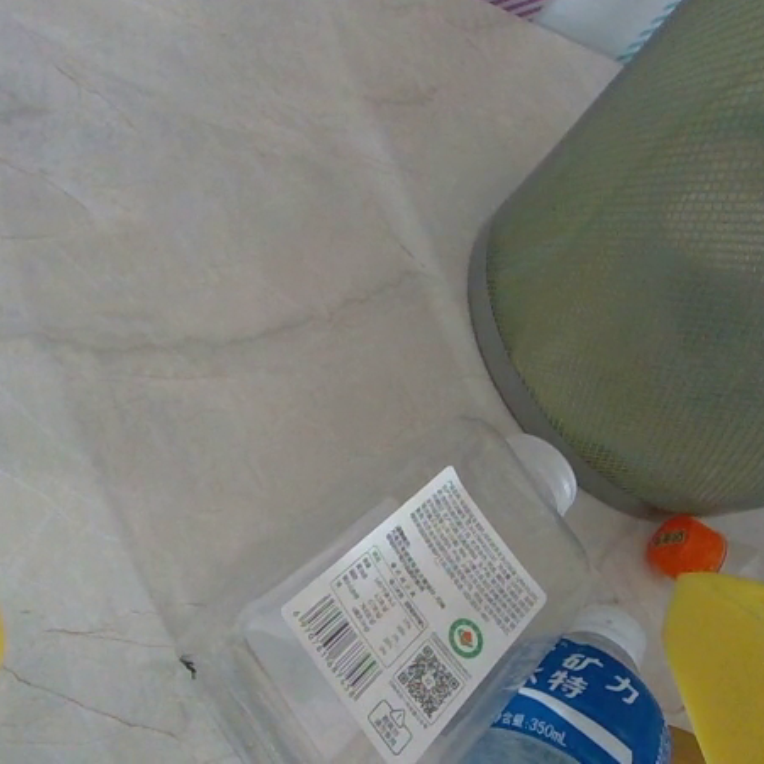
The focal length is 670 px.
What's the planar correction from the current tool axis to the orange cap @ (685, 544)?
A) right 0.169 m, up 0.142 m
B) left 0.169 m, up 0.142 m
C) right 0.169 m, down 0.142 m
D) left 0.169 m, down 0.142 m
C
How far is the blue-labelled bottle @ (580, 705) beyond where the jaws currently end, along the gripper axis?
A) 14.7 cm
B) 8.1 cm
B
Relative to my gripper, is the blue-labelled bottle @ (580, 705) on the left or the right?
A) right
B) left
A
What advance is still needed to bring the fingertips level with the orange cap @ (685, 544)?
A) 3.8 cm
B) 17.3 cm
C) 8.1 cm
B
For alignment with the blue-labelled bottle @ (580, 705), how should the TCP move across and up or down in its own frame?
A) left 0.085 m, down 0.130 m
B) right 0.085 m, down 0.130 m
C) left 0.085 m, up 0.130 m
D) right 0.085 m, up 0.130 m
B
